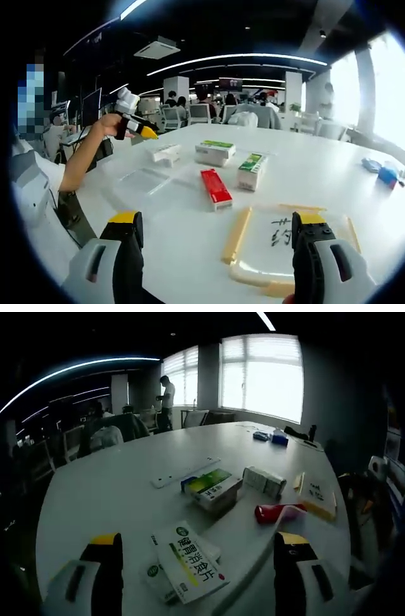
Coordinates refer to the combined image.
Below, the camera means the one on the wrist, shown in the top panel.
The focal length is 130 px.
Input: Given the white box at x=166, y=152 and the green-and-white box at x=252, y=171, return the one farther from the camera.
Output: the white box
Input: What's the 3D distance the white box at x=166, y=152 to the green-and-white box at x=252, y=171?
Output: 28.8 centimetres
Input: Please give distance of the surface at x=300, y=130 from the red box at x=216, y=189.
Output: 305.6 centimetres
Input: Check whether the distance from the camera to the surface at x=151, y=146 is below 30 centimetres. True or false?
Output: false
